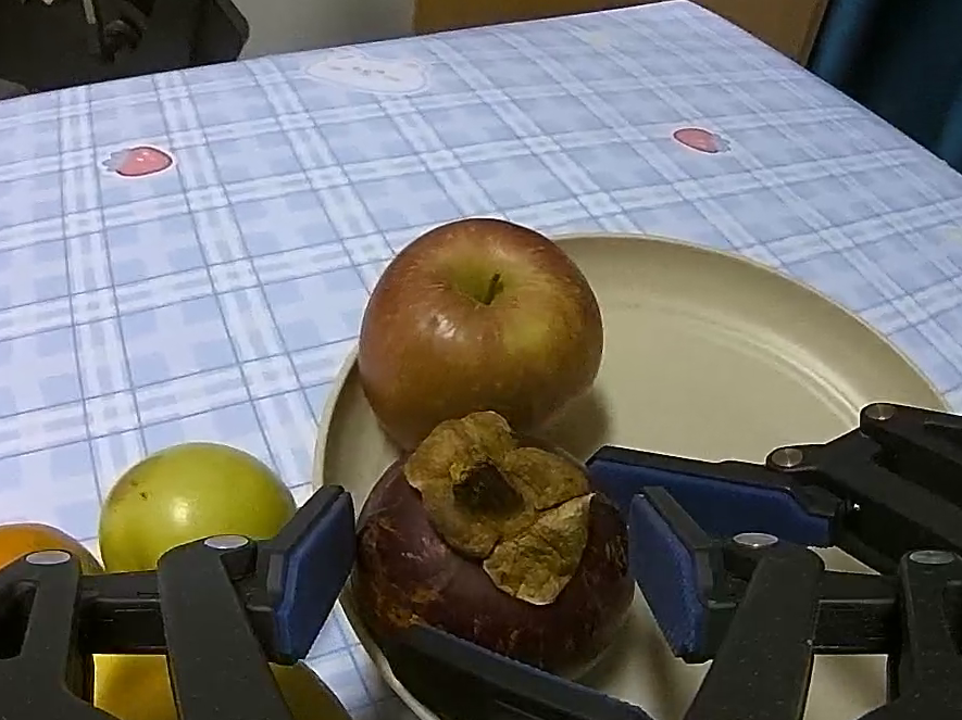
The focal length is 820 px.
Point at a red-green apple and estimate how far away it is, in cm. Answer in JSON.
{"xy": [483, 329], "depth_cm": 18.7}
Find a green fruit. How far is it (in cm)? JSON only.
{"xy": [195, 503], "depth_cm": 15.6}
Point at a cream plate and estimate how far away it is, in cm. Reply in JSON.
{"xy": [776, 340], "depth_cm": 26.2}
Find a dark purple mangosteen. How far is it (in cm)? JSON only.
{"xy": [494, 557], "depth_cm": 13.8}
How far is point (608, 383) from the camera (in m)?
0.25
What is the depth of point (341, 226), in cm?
30.1
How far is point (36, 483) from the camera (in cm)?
19.8
